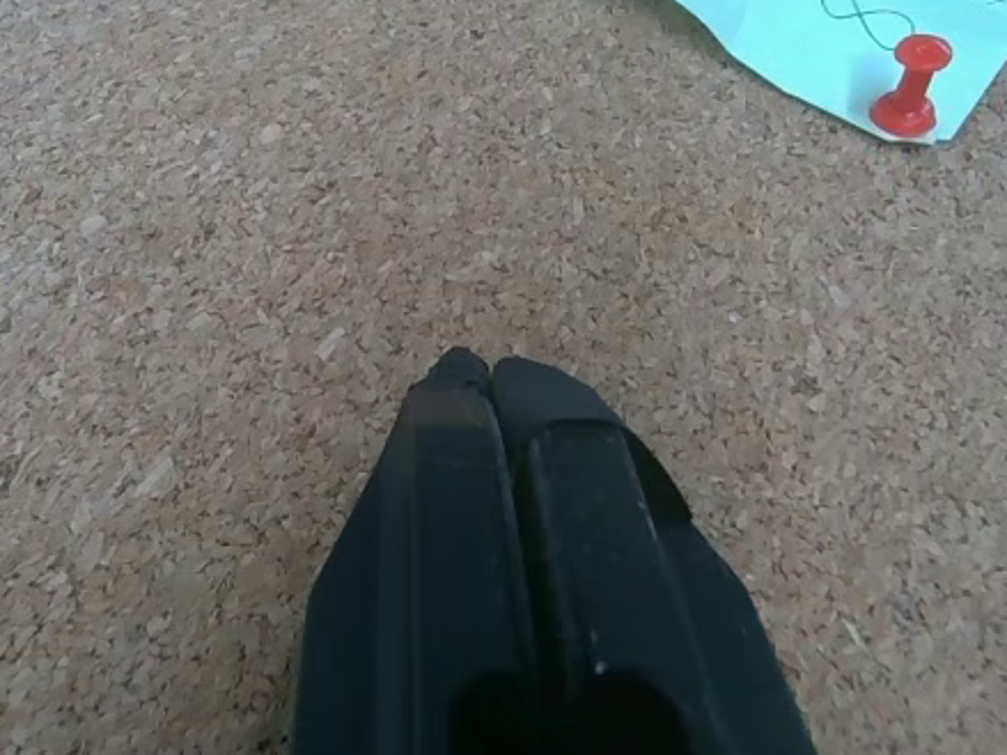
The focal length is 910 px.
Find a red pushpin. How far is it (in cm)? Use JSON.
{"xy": [918, 90], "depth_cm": 12.3}
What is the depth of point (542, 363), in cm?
10.8
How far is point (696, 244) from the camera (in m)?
0.12
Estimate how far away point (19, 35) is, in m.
0.14
